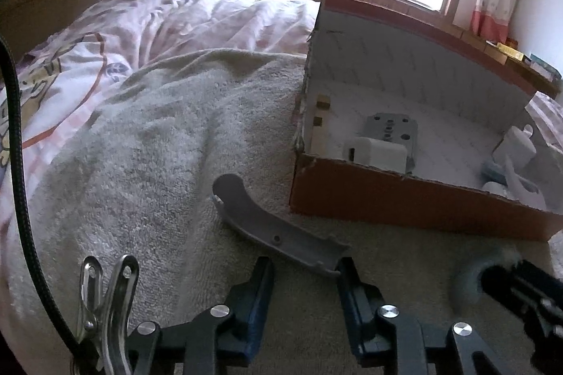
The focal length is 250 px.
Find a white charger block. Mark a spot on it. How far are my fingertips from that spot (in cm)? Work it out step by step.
Where the fingertips would meet: at (306, 265), depth ≈ 13.1 cm
White charger block: at (363, 150), depth ≈ 12.7 cm
Ahead = object depth - fingertip depth = 12.7 - 13.1 = -0.4 cm
Right of the fingertips ≈ 3.0 cm
Down from the fingertips ≈ -6.1 cm
Straight-line distance = √(ahead² + right² + down²) = √((-0.4)² + 3.0² + (-6.1)²) = 6.8 cm
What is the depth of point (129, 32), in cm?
27.2
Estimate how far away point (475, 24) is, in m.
1.708
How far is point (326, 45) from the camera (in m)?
0.201
